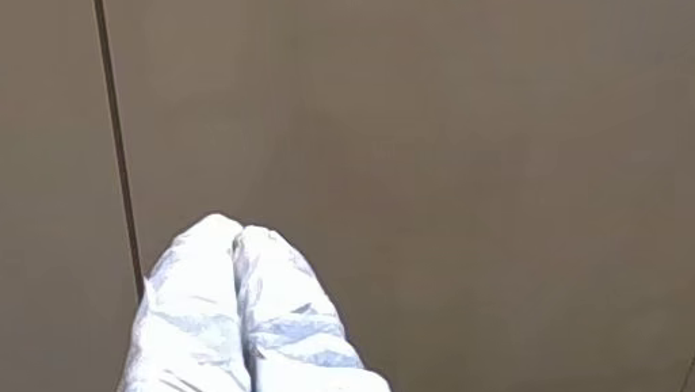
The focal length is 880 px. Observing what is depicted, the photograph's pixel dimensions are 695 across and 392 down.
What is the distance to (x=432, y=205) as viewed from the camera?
650 millimetres

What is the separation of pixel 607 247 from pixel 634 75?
145mm

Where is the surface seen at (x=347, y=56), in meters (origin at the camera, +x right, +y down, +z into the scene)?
(-0.004, -0.084, 0.565)

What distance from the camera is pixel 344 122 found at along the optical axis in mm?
591

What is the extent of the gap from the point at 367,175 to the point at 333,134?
4.3cm

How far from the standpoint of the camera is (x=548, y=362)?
784 mm

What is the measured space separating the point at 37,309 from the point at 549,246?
0.383 m

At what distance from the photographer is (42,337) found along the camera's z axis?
2.013 ft

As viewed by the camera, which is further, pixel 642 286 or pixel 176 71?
pixel 642 286

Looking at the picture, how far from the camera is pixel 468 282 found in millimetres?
704

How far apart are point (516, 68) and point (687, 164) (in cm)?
17.1

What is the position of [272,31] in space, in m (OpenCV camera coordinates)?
(-0.047, -0.097, 0.540)

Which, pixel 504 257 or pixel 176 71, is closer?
pixel 176 71

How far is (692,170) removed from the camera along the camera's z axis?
704 millimetres

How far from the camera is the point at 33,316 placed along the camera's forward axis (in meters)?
0.602

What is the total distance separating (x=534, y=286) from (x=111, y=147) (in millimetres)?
354

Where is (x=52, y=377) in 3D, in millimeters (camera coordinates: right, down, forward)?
(-225, 137, 638)

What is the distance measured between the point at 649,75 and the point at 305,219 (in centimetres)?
24.1

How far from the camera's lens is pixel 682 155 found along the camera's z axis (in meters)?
0.692

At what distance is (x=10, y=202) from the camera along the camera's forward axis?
54.7 cm

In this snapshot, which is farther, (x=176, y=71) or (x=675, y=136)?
(x=675, y=136)
